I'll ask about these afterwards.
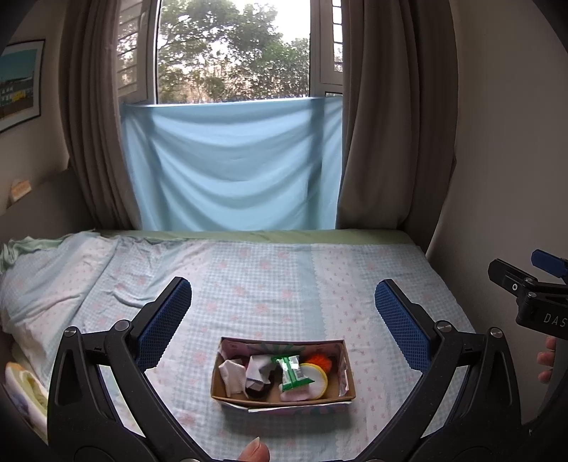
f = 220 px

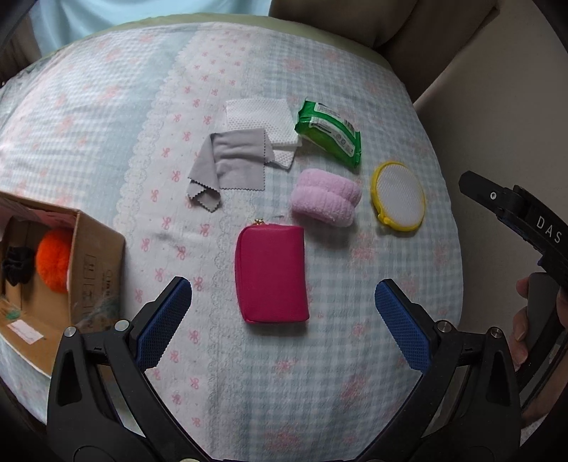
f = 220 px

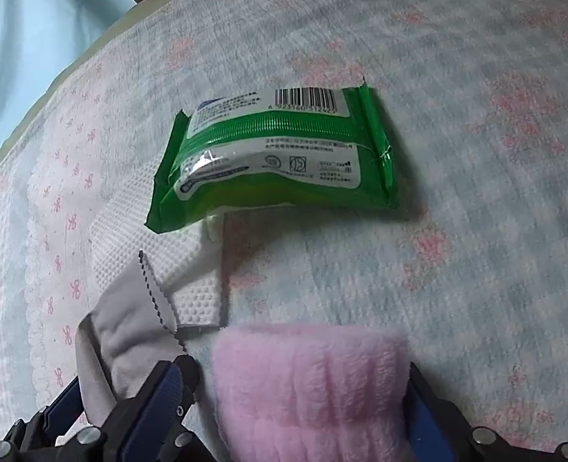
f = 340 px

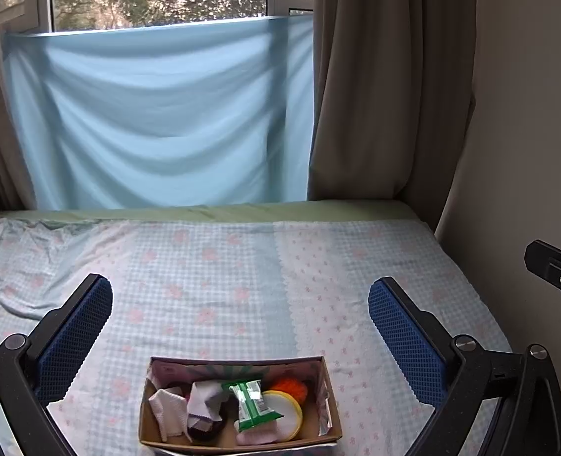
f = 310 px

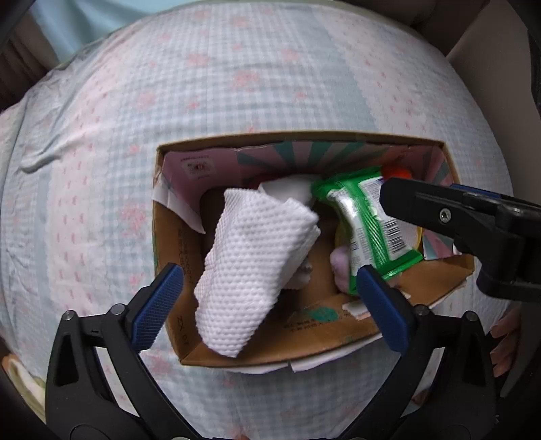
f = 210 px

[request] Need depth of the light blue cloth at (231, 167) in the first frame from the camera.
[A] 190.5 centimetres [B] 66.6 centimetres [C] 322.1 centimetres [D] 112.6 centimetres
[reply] D
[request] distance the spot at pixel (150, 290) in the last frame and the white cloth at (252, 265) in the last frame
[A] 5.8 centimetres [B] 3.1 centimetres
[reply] A
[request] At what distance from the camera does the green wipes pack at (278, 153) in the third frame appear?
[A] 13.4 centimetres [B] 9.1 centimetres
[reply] A
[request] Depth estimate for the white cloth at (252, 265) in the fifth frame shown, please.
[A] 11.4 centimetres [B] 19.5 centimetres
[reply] A
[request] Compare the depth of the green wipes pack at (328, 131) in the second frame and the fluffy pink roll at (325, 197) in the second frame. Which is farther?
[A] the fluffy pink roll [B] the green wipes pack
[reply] B
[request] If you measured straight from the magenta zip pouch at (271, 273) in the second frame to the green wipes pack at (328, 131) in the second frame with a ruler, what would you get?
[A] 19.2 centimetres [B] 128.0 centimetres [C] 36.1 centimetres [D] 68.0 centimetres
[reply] A
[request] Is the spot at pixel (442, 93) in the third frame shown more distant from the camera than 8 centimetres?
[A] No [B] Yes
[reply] B
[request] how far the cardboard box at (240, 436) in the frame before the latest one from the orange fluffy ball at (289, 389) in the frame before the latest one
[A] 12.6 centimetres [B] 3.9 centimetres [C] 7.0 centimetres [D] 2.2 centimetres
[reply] A
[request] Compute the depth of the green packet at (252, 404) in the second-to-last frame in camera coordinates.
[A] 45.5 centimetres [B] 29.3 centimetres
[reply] A
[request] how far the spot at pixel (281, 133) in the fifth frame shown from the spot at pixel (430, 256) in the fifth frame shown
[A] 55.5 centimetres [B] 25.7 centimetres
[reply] B
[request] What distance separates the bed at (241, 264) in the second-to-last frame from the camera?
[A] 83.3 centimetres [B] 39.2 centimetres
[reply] A
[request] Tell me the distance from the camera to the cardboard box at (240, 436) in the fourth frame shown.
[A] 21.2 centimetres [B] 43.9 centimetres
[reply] B
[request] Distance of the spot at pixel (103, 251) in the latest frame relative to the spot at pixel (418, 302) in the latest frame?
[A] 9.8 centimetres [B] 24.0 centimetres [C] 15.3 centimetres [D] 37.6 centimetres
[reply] D
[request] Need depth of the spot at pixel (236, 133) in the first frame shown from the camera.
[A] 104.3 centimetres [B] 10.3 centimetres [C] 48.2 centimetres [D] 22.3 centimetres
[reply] A
